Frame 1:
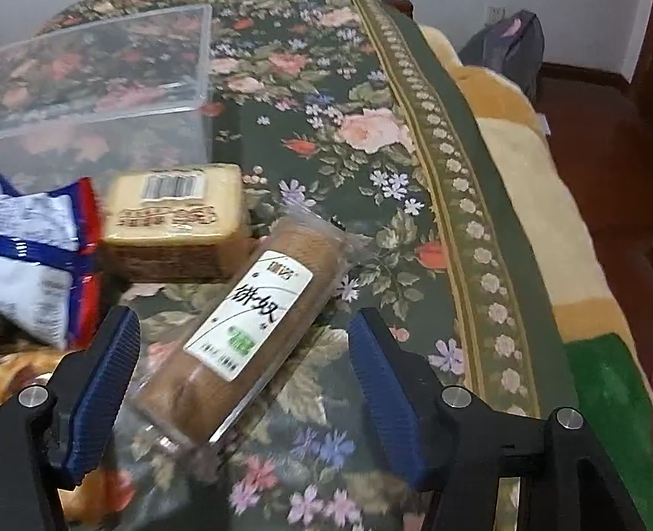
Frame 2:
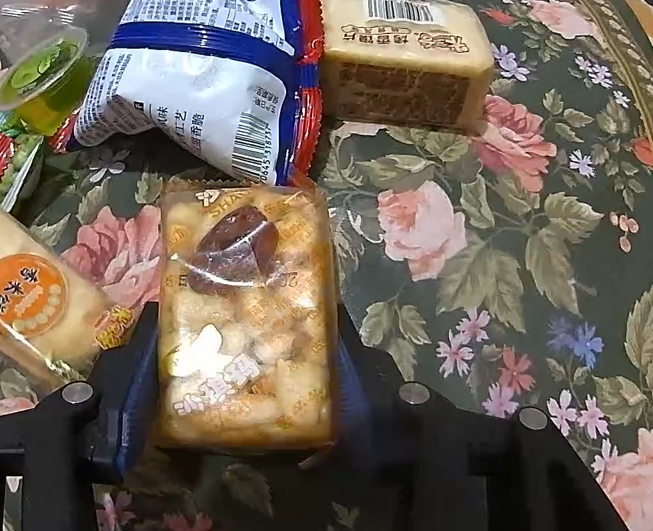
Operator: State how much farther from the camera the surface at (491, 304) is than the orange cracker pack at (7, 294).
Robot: Approx. 0.039 meters
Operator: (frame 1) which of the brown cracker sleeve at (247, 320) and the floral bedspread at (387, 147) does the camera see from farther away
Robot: The floral bedspread
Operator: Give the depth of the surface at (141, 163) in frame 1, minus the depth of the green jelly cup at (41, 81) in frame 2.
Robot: 0.074 meters
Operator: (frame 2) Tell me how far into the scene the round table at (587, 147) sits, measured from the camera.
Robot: Approx. 0.162 meters
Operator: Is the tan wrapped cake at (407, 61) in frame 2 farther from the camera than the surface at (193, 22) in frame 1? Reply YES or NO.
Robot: NO
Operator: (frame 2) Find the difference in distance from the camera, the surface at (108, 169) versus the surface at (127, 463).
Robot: Approx. 0.089 meters
